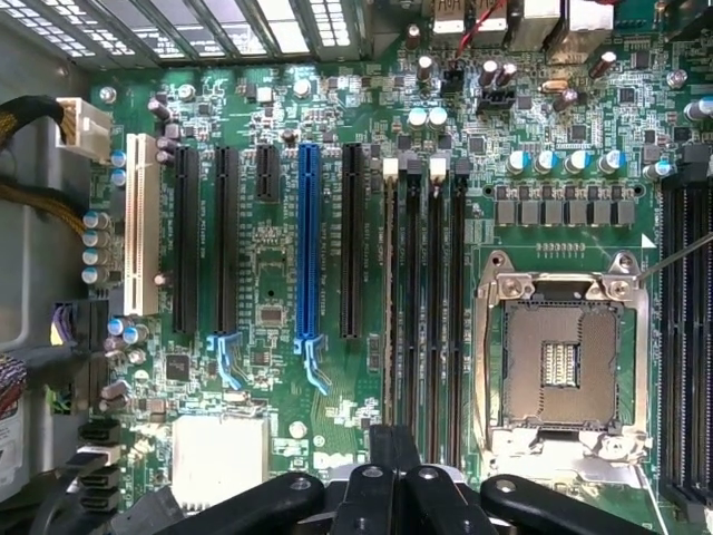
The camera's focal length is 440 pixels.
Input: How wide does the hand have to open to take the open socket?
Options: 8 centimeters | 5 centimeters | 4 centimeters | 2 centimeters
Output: 8 centimeters
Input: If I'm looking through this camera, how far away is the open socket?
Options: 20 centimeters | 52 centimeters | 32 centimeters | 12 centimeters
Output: 20 centimeters
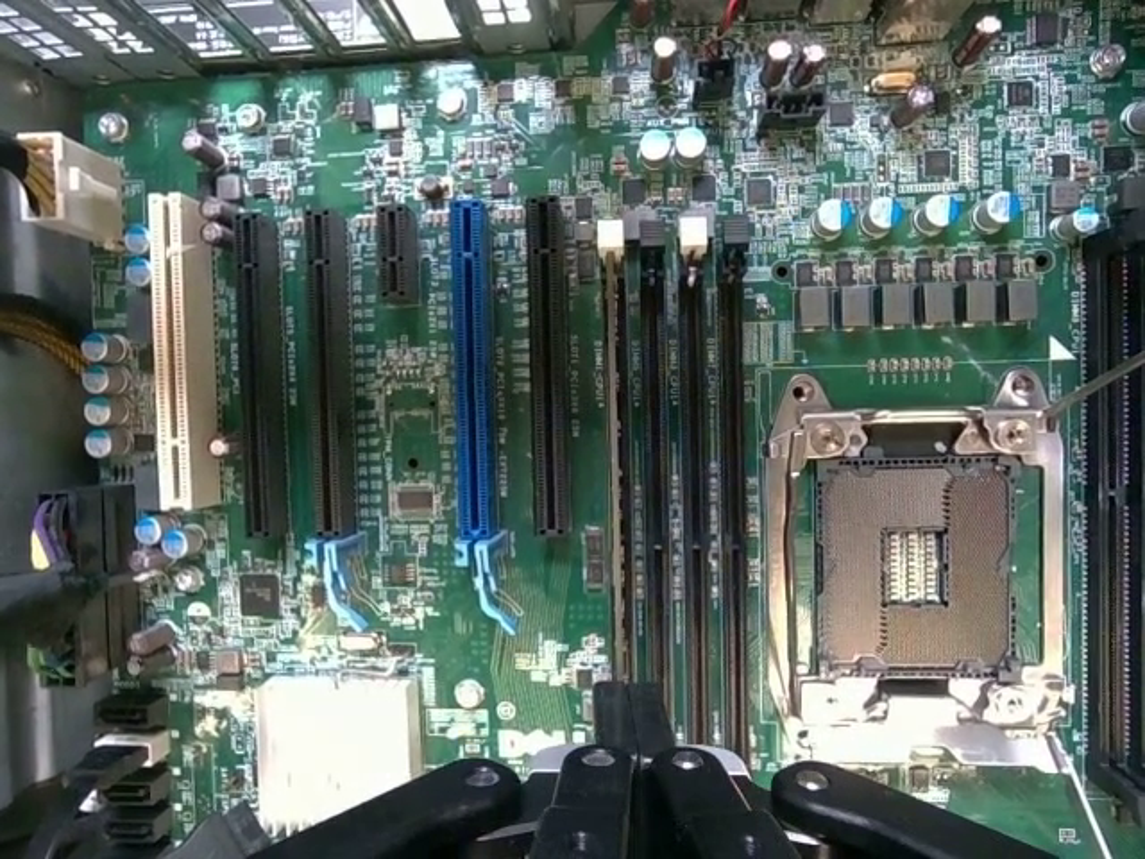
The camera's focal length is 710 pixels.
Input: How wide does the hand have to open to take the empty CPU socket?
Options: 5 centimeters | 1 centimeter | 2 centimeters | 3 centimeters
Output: 5 centimeters
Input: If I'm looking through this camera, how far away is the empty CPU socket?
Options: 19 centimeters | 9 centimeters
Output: 19 centimeters
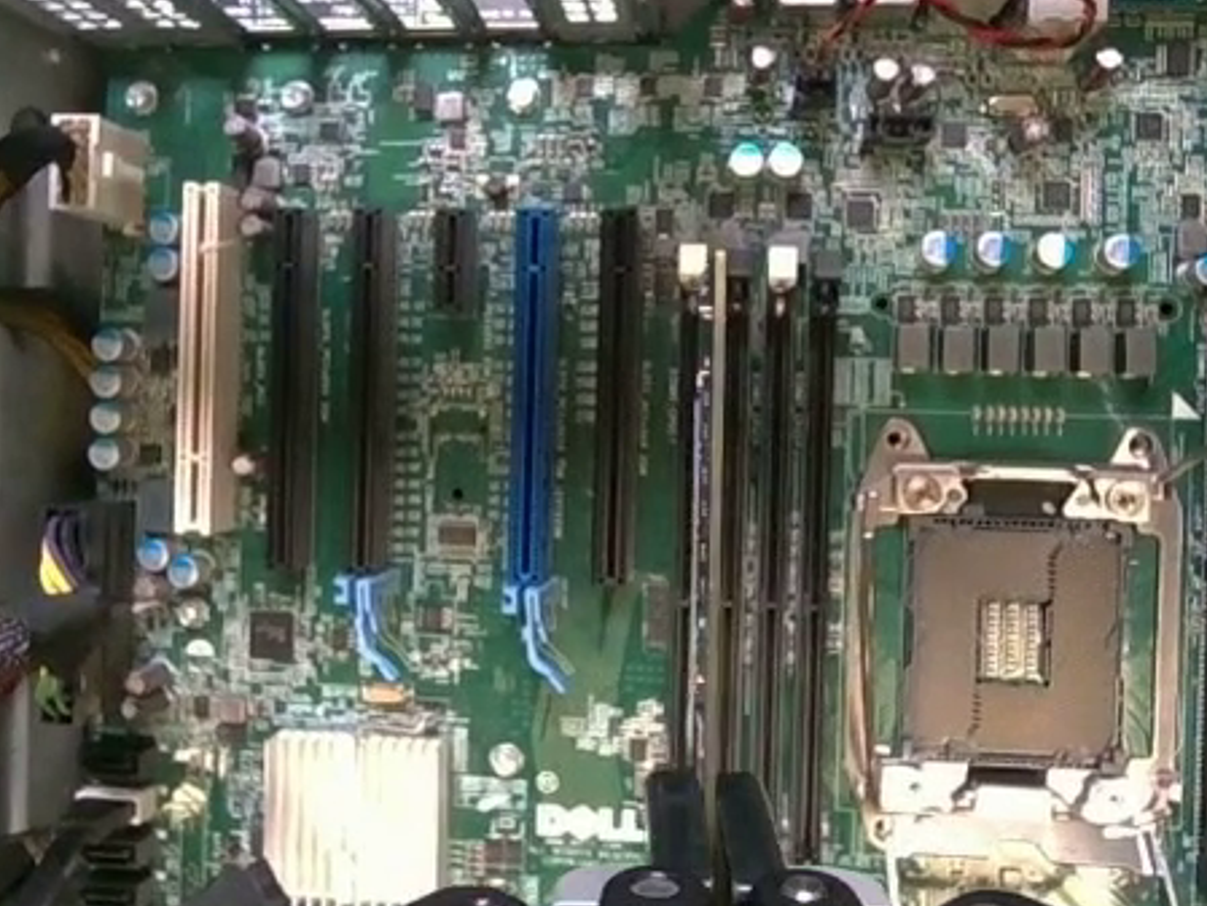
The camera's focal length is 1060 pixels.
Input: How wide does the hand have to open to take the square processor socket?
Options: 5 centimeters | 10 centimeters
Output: 5 centimeters
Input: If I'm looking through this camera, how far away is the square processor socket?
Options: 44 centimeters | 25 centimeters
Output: 25 centimeters
